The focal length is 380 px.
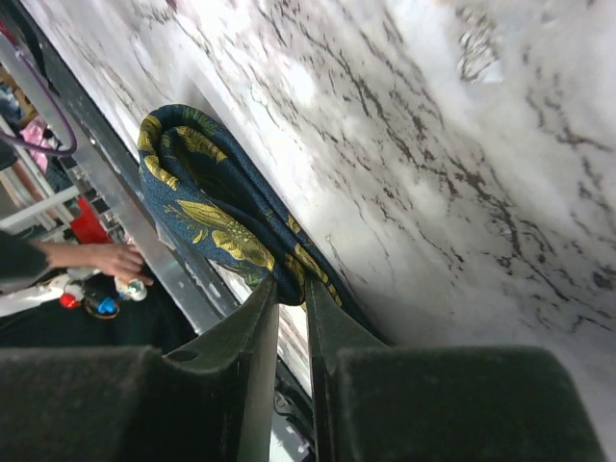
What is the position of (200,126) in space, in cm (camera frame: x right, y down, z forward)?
(-4.1, -3.9, 14.0)

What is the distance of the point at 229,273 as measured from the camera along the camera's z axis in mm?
274

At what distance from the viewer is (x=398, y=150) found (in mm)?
81

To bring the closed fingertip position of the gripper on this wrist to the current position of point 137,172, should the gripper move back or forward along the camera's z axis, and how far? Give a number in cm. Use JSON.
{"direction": "forward", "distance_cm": 19.8}

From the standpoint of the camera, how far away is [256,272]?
143mm

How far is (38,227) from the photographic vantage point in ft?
6.543

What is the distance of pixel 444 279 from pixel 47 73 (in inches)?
18.52

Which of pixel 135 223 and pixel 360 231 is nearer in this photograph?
pixel 360 231

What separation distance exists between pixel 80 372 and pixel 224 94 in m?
0.110

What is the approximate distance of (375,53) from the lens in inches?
2.79

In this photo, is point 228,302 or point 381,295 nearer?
point 381,295

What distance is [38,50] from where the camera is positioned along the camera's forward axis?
1.188 feet

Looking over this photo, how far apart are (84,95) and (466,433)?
16.01 inches

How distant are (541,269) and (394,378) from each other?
5.2 cm

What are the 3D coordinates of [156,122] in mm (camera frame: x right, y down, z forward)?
(-56, -40, 135)

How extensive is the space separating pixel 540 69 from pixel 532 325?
0.173 feet

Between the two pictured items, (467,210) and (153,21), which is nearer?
(467,210)

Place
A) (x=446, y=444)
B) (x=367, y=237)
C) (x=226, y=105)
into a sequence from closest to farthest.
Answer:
(x=446, y=444)
(x=367, y=237)
(x=226, y=105)

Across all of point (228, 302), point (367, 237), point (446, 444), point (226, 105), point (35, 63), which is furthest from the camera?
point (35, 63)

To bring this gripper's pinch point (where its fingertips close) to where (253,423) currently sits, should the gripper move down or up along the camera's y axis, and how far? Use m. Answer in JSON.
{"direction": "down", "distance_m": 0.018}

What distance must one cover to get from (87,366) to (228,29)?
9.7 cm

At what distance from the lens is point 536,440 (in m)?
0.029

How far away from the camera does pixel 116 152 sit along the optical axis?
36.5 centimetres

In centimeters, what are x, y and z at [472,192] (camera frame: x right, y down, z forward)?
(3.1, -0.8, 7.2)

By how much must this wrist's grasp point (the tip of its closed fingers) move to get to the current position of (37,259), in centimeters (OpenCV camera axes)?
(-12.7, -0.7, 3.2)

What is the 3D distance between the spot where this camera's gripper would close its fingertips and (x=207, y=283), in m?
0.259

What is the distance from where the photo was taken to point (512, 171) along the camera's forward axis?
63 millimetres
